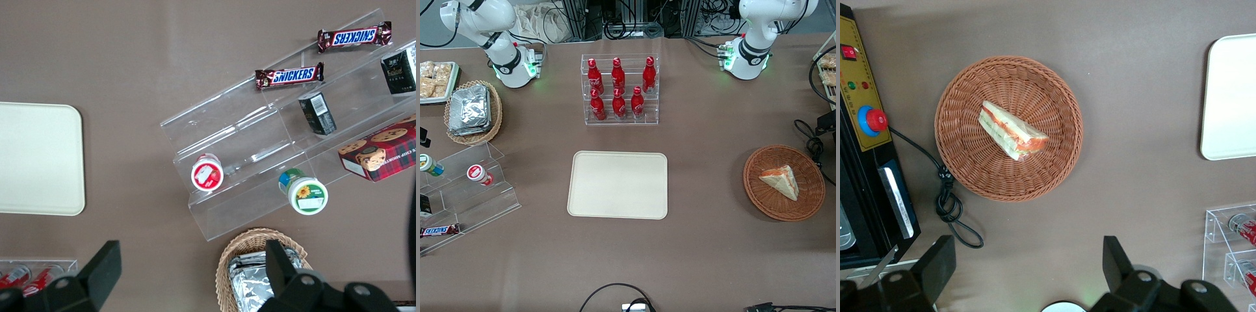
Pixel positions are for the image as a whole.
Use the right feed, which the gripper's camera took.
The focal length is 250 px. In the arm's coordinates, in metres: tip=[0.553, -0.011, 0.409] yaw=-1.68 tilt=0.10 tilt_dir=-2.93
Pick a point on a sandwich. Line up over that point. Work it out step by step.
Sandwich: at (1011, 129)
Spot straight below the gripper: (1036, 145)
Error right in the picture ≈ -0.044 m
Error up in the picture ≈ 0.028 m
Picture right, in the arm's axes = (cos(yaw), sin(yaw)) = (cos(-1.68), sin(-1.68)) = (-0.109, -0.994)
Picture up, in the arm's axes = (-sin(yaw), cos(yaw)) = (0.994, -0.109)
Move = error right * picture right + error up * picture up = -0.044 * (-0.109, -0.994) + 0.028 * (0.994, -0.109) = (0.033, 0.041) m
New position = tip + move = (0.553, -0.011) + (0.033, 0.041) = (0.586, 0.030) m
Length of the move = sqrt(0.033^2 + 0.041^2) = 0.053 m
Already lined up (within 0.02 m)? 0.053 >= 0.02, so no
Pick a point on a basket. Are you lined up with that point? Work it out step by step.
Basket: at (969, 176)
Spot straight below the gripper: (1036, 145)
Error right in the picture ≈ -0.144 m
Error up in the picture ≈ -0.078 m
Picture right, in the arm's axes = (cos(yaw), sin(yaw)) = (cos(-1.68), sin(-1.68)) = (-0.109, -0.994)
Picture up, in the arm's axes = (-sin(yaw), cos(yaw)) = (0.994, -0.109)
Move = error right * picture right + error up * picture up = -0.144 * (-0.109, -0.994) + (-0.078) * (0.994, -0.109) = (-0.062, 0.152) m
New position = tip + move = (0.553, -0.011) + (-0.062, 0.152) = (0.491, 0.141) m
Length of the move = sqrt((-0.062)^2 + 0.152^2) = 0.164 m
Lined up (within 0.02 m)? 0.164 >= 0.02, so no
